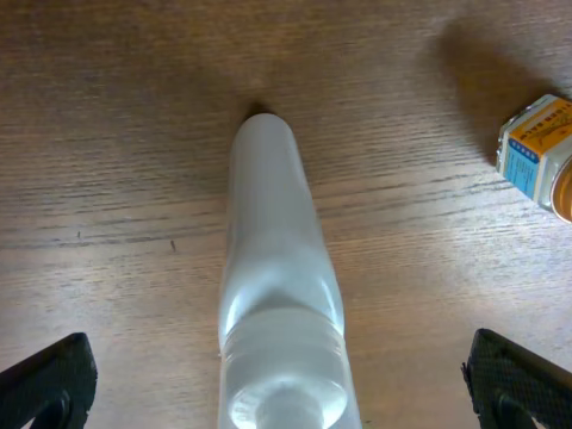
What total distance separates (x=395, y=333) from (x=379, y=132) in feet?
0.452

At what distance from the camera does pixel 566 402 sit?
0.208ft

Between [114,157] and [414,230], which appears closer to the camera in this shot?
[114,157]

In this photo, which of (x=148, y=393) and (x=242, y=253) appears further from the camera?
(x=148, y=393)

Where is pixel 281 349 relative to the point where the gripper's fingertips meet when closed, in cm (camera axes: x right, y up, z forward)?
(0.0, 0.6, -1.7)

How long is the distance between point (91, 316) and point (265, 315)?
17.3cm

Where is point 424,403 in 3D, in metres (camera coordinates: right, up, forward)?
(0.107, -0.145, 0.296)

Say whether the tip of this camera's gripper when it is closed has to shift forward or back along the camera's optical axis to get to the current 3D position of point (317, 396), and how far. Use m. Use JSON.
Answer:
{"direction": "back", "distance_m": 0.019}

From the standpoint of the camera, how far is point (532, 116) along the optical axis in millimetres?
164

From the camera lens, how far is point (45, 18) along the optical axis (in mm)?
138

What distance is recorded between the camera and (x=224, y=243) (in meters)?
0.198

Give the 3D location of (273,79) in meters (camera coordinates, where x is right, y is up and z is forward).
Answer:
(-0.005, 0.055, 0.156)

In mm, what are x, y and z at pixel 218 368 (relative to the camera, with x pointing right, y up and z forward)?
(-44, -100, 251)

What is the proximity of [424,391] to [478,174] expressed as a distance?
0.181 metres

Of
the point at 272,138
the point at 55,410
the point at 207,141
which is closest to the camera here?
the point at 55,410

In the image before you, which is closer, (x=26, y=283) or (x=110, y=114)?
(x=110, y=114)

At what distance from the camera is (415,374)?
27.4 cm

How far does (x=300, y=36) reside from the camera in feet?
0.489

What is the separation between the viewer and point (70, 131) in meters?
0.161

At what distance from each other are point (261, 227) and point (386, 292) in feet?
0.507

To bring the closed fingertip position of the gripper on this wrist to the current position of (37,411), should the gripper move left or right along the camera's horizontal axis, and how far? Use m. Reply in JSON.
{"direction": "left", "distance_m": 0.047}

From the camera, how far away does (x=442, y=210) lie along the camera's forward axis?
198mm

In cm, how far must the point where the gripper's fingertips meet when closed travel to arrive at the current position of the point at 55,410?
5.0

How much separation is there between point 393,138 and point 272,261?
112 millimetres

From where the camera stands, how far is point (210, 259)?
20.3 cm

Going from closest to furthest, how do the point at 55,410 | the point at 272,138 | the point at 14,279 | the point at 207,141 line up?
the point at 55,410, the point at 272,138, the point at 207,141, the point at 14,279

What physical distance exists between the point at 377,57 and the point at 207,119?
74 mm
